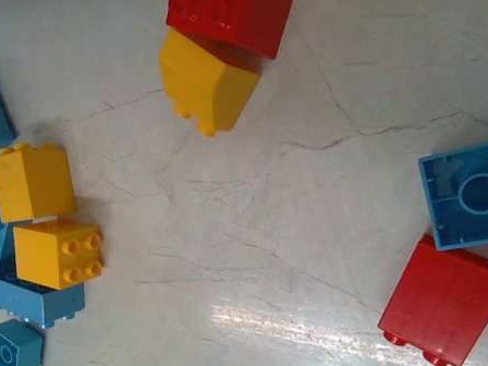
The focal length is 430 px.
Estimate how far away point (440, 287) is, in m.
0.152
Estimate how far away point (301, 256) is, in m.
0.194
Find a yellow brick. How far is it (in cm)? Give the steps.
Location: (32, 180)
Edges: (26, 144), (38, 217)
Size in the image = √((38 - 26)² + (217 - 144)²) = 74 px
Physical size ≈ 4.2 cm
Distance from the camera = focal length × physical size / size in the image = 430 × 4.2 / 74 = 24.4 cm
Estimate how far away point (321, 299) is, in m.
0.192
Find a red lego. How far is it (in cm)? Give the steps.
Location: (449, 294)
Edges: (421, 349), (469, 253)
Size in the image = √((469 - 421)² + (349 - 253)²) = 107 px
Physical size ≈ 4.0 cm
Distance from the camera = focal length × physical size / size in the image = 430 × 4.0 / 107 = 16.1 cm
